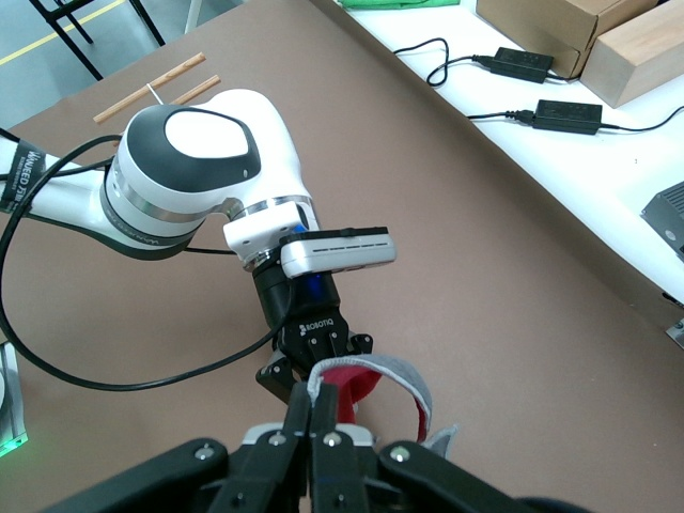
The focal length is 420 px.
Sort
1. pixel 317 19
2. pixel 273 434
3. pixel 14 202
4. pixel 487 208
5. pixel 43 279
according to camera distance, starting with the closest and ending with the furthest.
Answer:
1. pixel 273 434
2. pixel 14 202
3. pixel 487 208
4. pixel 43 279
5. pixel 317 19

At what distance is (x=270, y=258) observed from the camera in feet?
1.31

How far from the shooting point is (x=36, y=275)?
793mm

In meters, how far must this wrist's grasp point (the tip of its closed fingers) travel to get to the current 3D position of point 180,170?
0.24

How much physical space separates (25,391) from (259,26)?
3.101 feet

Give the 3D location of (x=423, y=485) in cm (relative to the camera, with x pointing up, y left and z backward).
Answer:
(-5.4, -1.9, -9.7)

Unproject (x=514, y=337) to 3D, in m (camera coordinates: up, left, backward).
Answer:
(-0.115, -0.248, -0.601)

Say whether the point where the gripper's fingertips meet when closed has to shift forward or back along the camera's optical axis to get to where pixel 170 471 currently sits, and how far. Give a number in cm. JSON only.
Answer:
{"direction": "back", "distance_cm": 6.2}

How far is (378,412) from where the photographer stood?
581 mm

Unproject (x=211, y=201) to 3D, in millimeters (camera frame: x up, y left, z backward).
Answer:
(49, 116, -358)

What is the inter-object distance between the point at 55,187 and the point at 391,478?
397 mm

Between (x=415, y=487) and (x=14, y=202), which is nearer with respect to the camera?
(x=415, y=487)

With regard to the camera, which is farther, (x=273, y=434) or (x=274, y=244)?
(x=274, y=244)

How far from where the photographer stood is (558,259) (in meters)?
0.65

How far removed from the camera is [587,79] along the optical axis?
0.77m

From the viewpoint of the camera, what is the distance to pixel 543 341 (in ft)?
1.94

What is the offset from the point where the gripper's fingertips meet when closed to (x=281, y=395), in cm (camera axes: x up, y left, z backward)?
(-7.9, 5.3, -25.3)

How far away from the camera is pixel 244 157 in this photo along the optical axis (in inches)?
14.36

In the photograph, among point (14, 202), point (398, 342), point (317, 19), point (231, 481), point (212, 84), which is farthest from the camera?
point (317, 19)

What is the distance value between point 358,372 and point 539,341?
0.44m

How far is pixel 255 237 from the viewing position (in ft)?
1.25

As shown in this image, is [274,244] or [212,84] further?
[212,84]

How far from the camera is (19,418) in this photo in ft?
2.17

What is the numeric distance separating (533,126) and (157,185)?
26.99 inches

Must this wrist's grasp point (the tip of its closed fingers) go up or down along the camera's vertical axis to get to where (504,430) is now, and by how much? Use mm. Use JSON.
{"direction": "down", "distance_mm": 170}

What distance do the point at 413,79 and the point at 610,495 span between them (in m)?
0.78

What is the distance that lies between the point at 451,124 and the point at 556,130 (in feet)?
0.62
